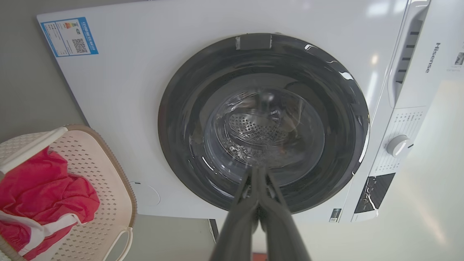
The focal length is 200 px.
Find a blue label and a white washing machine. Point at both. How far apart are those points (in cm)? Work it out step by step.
Blue label: pixel (67, 32), depth ≈ 41.7 cm
White washing machine: pixel (223, 86), depth ≈ 45.5 cm
Difference across the image ≈ 36.0 cm
Depth difference = 45.5 - 41.7 = 3.8 cm
Distance = √(difference across the image² + depth difference²) = √(36.0² + 3.8²) = 36.2 cm
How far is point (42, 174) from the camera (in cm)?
41.1
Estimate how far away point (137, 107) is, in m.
0.498
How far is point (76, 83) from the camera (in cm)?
47.4
